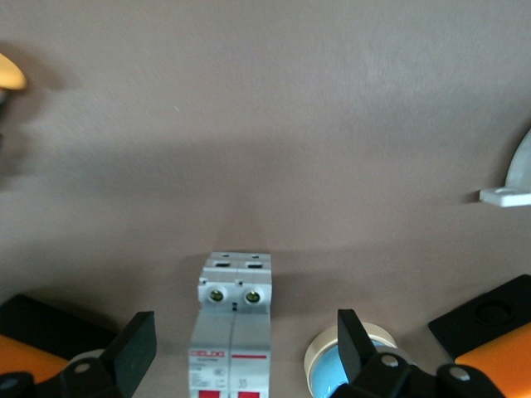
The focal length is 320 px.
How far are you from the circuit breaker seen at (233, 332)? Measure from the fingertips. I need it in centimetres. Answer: 1.9
